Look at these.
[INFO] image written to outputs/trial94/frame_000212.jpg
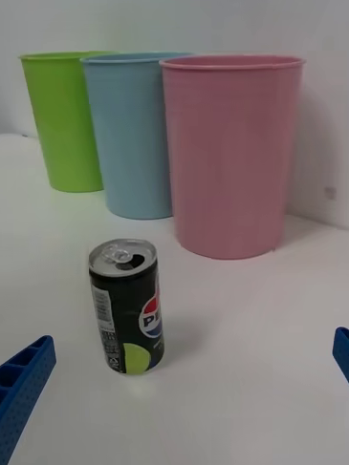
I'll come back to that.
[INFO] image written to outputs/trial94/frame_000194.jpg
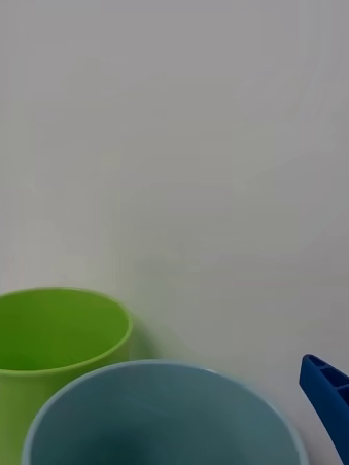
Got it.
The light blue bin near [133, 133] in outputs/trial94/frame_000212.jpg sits 0.512 m from the camera.
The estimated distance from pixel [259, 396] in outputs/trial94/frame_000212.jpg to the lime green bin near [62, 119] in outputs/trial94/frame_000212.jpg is 0.520 m.
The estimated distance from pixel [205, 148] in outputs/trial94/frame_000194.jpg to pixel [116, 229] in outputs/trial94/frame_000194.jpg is 0.152 m.
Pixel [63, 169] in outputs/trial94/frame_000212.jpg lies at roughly 0.668 m from the camera.
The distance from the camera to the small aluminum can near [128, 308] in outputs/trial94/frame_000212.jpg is 0.282 m.
